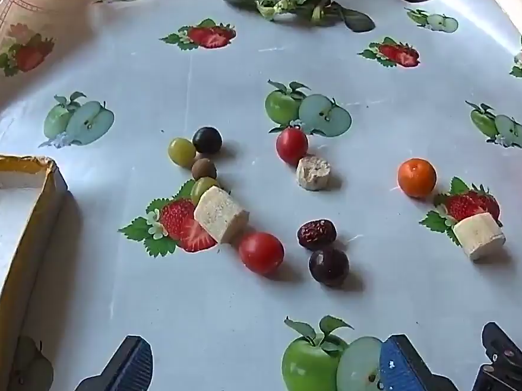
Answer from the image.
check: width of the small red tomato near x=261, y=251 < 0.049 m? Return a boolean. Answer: True
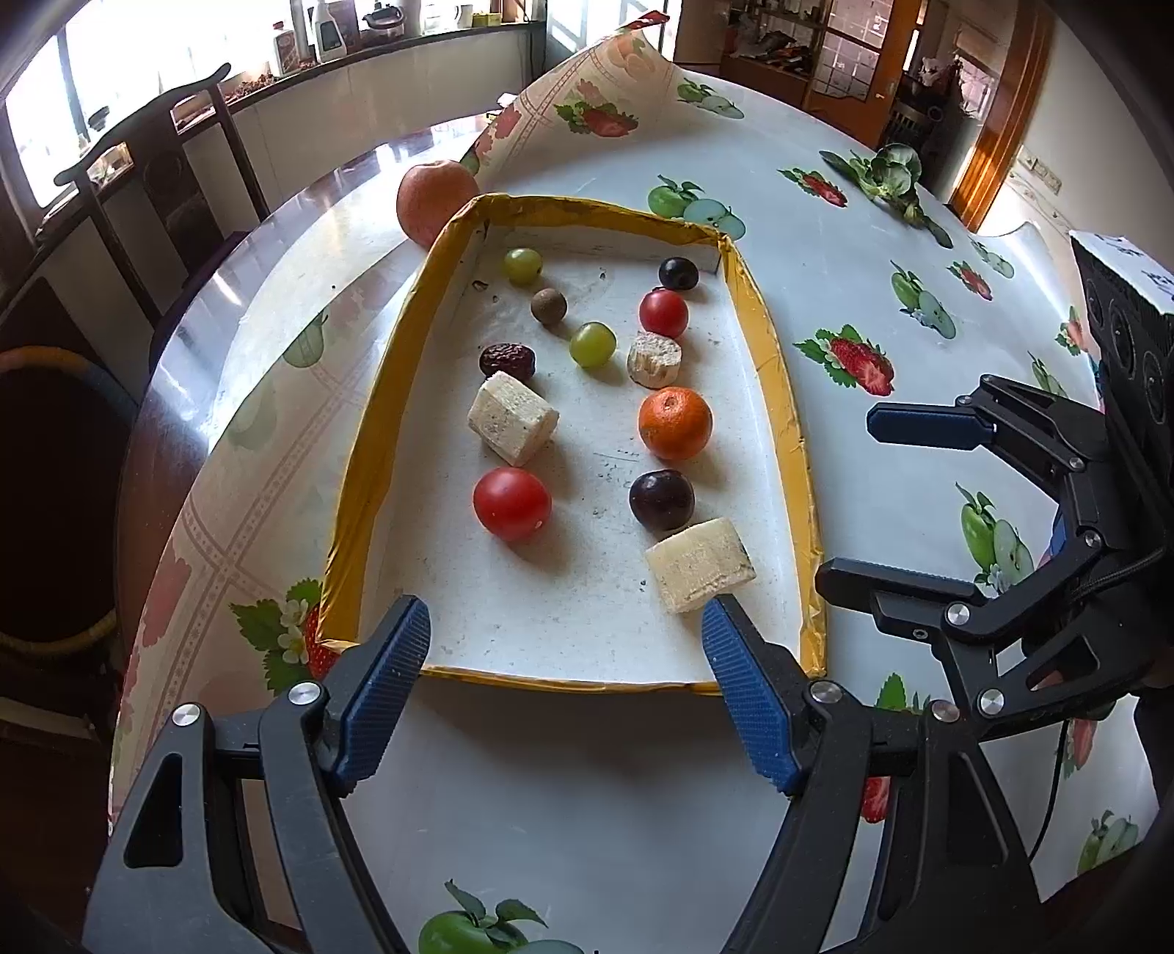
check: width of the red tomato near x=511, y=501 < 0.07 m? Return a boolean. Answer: True
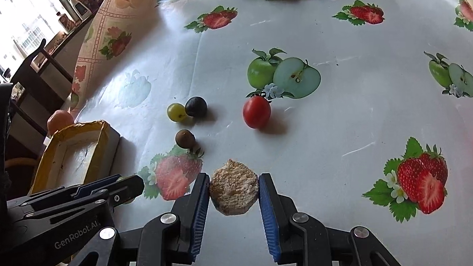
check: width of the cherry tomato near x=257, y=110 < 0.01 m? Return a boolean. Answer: False
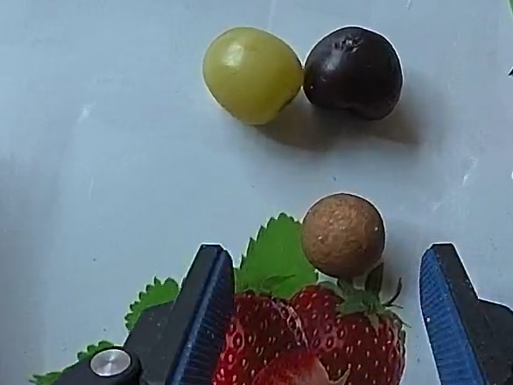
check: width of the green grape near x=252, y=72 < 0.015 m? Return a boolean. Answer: False
